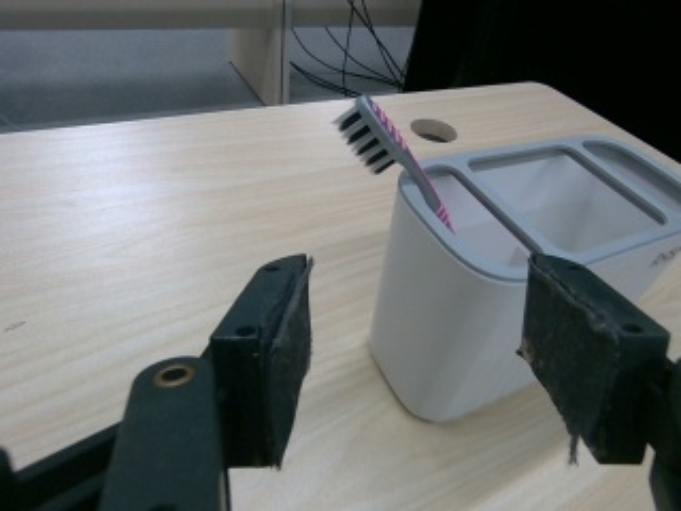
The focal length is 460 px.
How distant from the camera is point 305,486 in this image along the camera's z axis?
207 mm

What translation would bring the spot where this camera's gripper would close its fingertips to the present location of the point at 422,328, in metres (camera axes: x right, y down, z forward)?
(0.015, 0.024, 0.085)

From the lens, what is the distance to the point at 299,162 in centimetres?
39.9

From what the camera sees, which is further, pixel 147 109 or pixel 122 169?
pixel 147 109

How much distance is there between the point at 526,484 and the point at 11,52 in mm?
2325

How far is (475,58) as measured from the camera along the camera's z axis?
4.145 ft

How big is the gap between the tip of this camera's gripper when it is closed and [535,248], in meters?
0.08

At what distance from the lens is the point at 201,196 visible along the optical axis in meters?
0.35

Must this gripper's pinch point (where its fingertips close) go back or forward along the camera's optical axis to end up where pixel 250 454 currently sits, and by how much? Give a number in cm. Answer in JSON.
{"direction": "back", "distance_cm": 3.6}

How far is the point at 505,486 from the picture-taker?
0.701 feet

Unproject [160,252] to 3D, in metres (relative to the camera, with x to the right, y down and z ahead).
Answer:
(-0.113, -0.002, 0.305)

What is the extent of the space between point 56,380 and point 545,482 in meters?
0.24

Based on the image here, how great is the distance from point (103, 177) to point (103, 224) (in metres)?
0.06

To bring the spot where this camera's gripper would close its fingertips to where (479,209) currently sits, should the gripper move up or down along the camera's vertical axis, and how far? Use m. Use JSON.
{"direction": "up", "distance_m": 0.029}

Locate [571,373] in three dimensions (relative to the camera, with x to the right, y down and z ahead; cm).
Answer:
(4.2, 2.1, 8.0)

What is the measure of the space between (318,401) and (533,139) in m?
0.39

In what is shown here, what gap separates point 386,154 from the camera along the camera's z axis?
0.18 m

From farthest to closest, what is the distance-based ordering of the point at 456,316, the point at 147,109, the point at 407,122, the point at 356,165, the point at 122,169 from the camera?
the point at 147,109 → the point at 407,122 → the point at 356,165 → the point at 122,169 → the point at 456,316

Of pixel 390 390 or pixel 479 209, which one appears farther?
pixel 390 390

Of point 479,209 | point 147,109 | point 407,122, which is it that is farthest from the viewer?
point 147,109

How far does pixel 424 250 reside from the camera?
0.18 metres

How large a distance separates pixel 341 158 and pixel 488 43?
1031mm

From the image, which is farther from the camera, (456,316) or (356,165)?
(356,165)

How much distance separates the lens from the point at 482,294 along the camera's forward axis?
16.1cm

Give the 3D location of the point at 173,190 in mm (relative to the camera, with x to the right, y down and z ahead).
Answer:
(-122, -48, 353)

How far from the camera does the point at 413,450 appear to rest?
223mm

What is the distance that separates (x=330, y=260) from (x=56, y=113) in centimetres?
165.9
